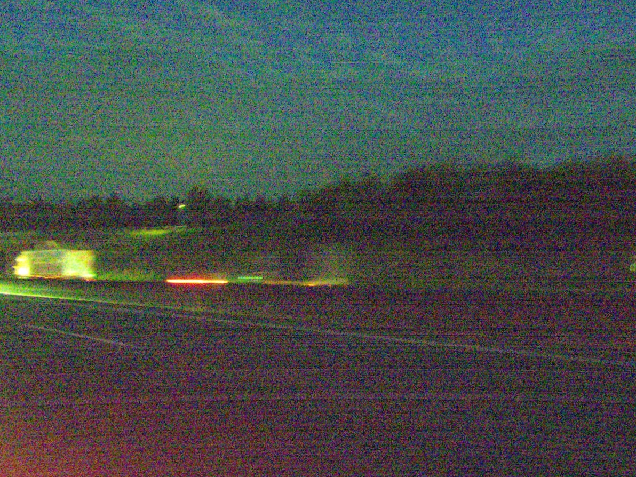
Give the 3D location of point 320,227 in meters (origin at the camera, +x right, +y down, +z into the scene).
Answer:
(0.42, -1.11, 55.29)

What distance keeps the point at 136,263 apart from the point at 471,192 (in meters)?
51.4

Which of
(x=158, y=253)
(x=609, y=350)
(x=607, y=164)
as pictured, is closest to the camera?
(x=609, y=350)

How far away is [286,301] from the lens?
581 inches

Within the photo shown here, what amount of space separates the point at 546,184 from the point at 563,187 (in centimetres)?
143

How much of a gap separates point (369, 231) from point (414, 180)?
6.57 meters

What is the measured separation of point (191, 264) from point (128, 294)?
46.1 m

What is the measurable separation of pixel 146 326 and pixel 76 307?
939cm

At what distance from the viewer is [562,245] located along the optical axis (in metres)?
34.6

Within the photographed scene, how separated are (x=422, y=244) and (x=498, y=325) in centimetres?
3484

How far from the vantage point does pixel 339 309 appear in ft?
43.5

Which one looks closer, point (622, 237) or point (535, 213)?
point (622, 237)

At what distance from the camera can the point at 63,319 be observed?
16.4 metres

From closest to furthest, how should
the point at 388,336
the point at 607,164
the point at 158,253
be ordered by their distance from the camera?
the point at 388,336
the point at 607,164
the point at 158,253

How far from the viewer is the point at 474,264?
38011mm

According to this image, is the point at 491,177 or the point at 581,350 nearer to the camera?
the point at 581,350

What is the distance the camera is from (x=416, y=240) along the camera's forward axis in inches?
1783

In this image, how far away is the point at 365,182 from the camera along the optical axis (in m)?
55.9

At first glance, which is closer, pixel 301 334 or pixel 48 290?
pixel 301 334

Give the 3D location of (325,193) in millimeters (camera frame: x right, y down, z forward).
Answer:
(972, -4663, 57732)

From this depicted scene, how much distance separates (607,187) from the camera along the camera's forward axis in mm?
33682

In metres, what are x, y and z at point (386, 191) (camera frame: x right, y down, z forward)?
(7.00, -4.57, 53.33)

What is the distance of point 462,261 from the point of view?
3877cm
